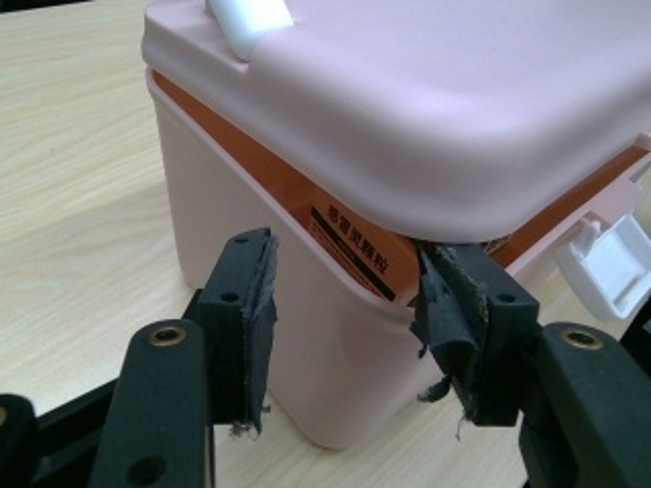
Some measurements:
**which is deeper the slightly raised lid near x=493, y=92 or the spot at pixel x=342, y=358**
the spot at pixel x=342, y=358

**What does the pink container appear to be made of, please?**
It appears to be made of smooth, matte plastic.

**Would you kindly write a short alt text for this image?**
A black robotic gripper at the corner of a partly open pink storage box on a wood-grain table.

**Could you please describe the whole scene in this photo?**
A pale pink box with rounded corners sits on a light wood-grain surface, its lid partly raised so that an orange package with dark printed characters shows inside. White fittings are attached to the box, and one of them hangs open on the right. In the foreground, two black gripper fingers with worn, torn padding reach toward the box.

